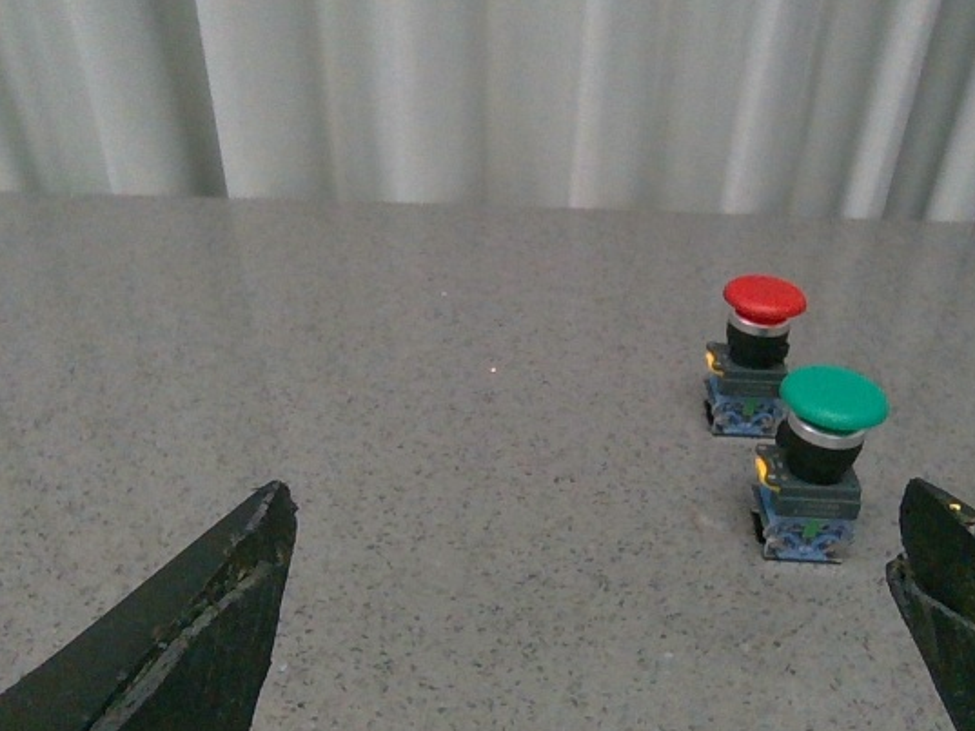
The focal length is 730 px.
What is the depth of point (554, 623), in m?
0.266
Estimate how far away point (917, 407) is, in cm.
39.7
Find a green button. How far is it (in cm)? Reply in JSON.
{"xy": [830, 398], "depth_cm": 26.4}
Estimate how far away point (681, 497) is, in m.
0.327
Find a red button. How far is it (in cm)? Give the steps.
Location: (761, 298)
Edges: (727, 300), (805, 300)
Apparent size = 805 - 727 = 78 px
True size ≈ 3.6 cm
Depth = focal length * true size / apparent size = 730 * 3.6 / 78 = 33.7 cm
